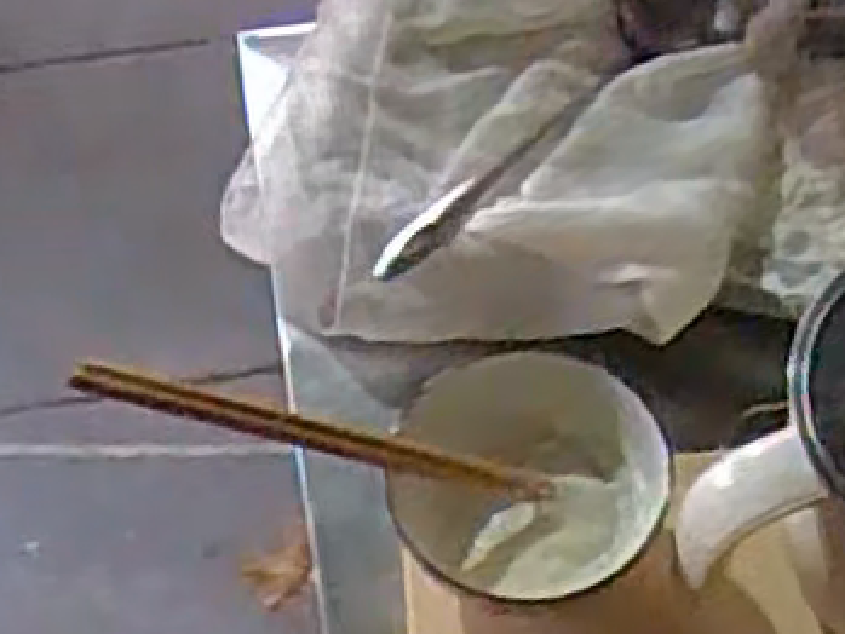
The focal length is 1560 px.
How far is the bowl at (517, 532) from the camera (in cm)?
69.3
